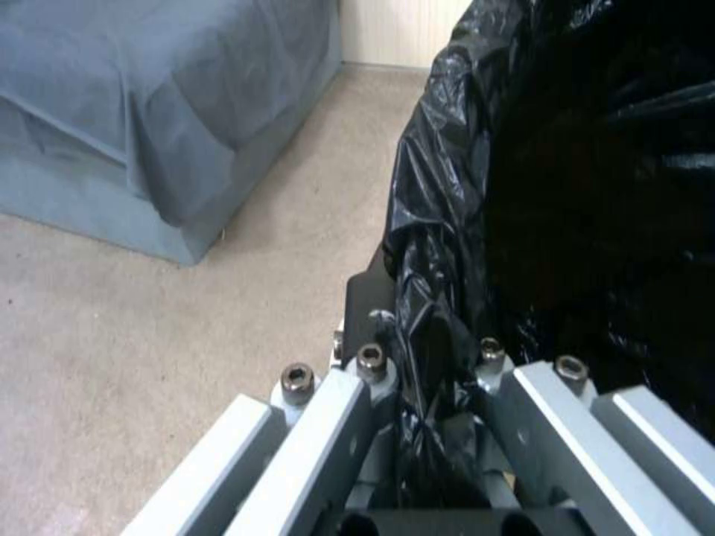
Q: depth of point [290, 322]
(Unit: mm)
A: Roughly 588 millimeters from the viewpoint.
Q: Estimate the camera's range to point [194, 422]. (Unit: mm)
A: About 501 millimeters.
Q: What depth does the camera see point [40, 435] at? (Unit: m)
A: 0.507 meters, roughly.
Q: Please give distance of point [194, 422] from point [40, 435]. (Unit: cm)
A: Roughly 22.0 centimeters.
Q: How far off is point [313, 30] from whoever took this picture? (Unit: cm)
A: Close to 86.2 centimeters.
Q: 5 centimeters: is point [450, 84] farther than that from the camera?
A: Yes.
